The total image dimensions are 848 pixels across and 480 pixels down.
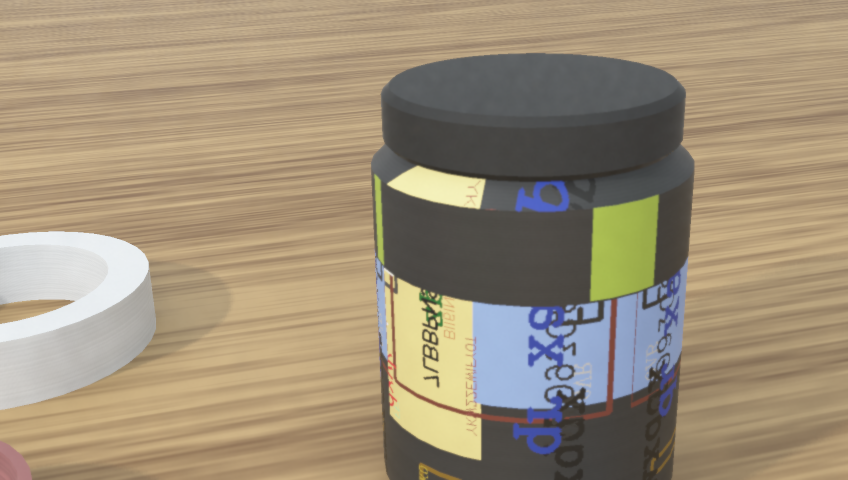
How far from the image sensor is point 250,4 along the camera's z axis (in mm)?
1188

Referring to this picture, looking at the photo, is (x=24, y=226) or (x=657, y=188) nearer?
(x=657, y=188)

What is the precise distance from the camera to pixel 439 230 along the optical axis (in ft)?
0.77

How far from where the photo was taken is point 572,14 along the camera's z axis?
41.82 inches

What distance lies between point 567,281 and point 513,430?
40 millimetres

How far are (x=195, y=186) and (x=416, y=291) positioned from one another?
0.34m

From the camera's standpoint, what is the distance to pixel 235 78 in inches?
31.95

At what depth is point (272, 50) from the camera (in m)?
0.92

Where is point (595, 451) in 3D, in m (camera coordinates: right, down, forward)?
(0.042, 0.051, 0.250)

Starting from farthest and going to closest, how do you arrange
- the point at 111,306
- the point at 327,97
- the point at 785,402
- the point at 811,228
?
1. the point at 327,97
2. the point at 811,228
3. the point at 111,306
4. the point at 785,402

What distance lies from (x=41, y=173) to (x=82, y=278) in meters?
0.20

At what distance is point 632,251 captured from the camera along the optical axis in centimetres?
23.5

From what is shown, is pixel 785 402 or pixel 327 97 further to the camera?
pixel 327 97

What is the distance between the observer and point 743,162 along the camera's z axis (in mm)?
571

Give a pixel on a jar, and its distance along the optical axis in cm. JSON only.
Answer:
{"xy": [531, 268], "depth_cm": 23.1}

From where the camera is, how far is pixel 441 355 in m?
0.25

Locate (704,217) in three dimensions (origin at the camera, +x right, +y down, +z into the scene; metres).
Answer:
(0.134, -0.011, 0.491)
